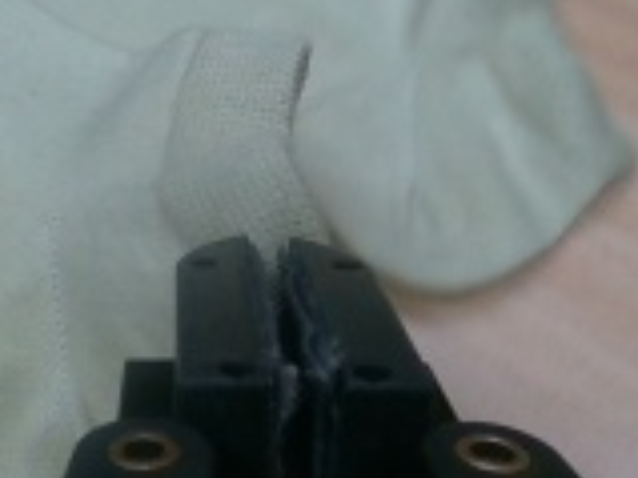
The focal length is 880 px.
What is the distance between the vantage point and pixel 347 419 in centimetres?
7.6

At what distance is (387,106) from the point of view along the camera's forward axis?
212 millimetres

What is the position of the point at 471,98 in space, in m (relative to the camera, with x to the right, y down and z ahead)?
(0.035, -0.033, 0.215)

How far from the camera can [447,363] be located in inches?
7.06

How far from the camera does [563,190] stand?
20.3cm

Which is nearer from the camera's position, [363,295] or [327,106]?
[363,295]

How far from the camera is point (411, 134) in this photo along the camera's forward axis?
208 millimetres

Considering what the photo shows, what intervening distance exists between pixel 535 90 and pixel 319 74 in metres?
0.051

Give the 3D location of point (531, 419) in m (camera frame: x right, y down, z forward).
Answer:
(0.040, 0.035, 0.175)

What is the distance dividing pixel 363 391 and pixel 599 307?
0.410 ft

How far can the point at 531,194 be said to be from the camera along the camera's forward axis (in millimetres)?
202

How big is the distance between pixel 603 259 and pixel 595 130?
3.4cm

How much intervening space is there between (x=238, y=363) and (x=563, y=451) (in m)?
0.112

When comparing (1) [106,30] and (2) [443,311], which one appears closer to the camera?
(2) [443,311]

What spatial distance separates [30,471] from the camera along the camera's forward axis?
151 millimetres

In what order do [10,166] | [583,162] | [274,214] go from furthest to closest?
[583,162] → [10,166] → [274,214]

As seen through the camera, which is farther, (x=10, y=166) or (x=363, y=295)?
(x=10, y=166)

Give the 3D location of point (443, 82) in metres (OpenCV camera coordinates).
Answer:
(0.029, -0.037, 0.217)

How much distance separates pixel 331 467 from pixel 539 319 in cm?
11.7

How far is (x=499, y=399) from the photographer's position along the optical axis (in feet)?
0.579

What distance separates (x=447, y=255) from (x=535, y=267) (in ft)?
0.060

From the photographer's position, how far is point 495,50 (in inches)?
8.78

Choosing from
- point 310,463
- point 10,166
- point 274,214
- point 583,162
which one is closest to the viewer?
point 310,463
